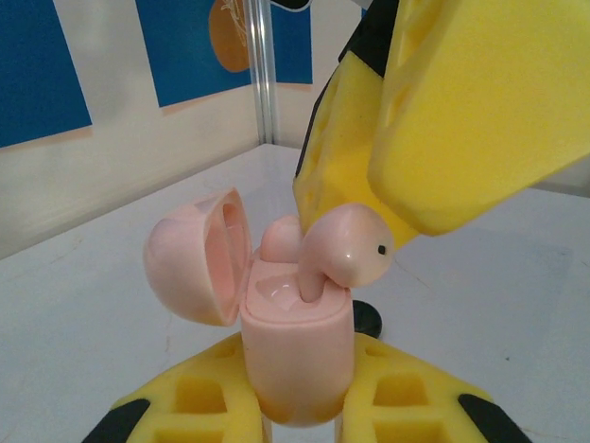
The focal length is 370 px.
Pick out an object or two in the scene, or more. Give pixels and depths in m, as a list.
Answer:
- metal frame post (264,69): 0.821 m
- pale pink earbud (349,245): 0.064 m
- pink charging case (298,347): 0.064 m

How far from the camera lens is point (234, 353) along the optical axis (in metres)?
0.082

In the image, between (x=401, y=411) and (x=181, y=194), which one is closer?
(x=401, y=411)

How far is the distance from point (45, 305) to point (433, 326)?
0.396 m

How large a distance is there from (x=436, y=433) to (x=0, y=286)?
52.0 centimetres

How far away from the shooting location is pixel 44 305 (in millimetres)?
396

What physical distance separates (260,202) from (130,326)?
28.2cm

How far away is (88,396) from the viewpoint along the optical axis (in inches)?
11.57

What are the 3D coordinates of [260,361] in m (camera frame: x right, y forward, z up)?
(-0.006, 0.067, -0.025)

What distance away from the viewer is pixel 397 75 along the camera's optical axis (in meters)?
0.061

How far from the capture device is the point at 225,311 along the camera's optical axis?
71 millimetres

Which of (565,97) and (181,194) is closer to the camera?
(565,97)

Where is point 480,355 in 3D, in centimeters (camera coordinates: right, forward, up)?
(15.4, 30.5, -11.1)

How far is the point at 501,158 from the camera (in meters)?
0.049

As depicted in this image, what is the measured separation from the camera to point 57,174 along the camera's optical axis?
0.541 metres

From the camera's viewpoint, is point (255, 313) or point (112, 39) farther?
point (112, 39)

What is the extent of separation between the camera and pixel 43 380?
0.310 metres

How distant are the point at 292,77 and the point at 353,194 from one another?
2.572ft
